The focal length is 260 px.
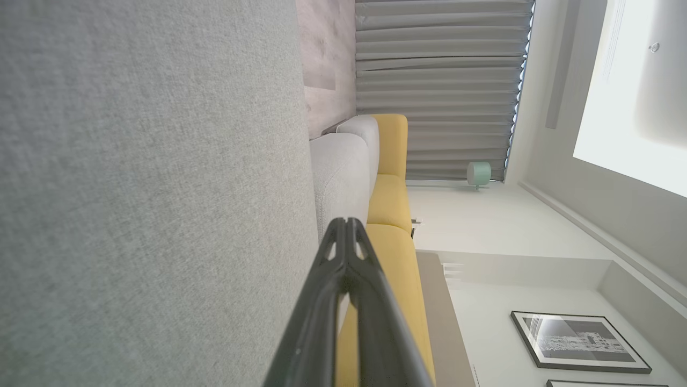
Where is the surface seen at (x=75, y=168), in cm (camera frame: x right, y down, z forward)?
(-10.2, -1.4, 9.5)

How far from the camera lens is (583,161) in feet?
7.998

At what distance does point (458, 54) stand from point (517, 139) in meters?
1.305

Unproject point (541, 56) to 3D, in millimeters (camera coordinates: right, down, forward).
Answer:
(2291, -1718, 2925)

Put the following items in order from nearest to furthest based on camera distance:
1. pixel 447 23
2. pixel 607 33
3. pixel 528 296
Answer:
pixel 528 296
pixel 607 33
pixel 447 23

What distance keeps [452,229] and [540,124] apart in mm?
2057

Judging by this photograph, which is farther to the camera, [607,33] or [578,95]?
[578,95]

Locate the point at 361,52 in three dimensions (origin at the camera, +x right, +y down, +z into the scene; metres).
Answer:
(0.228, -1.911, 3.274)

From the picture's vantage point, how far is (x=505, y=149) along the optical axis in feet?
11.143

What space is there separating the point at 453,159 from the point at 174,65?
3805 millimetres

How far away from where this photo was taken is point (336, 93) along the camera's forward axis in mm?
2284

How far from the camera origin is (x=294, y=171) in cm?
31.4

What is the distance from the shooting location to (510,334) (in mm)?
1578

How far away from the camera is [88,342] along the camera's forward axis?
0.101 metres

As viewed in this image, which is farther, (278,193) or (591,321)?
(591,321)

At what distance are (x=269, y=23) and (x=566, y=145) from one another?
3.464 meters

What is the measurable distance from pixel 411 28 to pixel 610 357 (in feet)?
11.508

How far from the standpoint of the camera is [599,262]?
181.6 cm

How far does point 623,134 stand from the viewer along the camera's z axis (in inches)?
83.78

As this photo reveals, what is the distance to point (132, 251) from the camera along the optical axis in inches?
4.65

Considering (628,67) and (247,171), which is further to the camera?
(628,67)

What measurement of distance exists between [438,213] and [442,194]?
0.574m

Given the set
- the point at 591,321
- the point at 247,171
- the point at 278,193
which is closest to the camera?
the point at 247,171
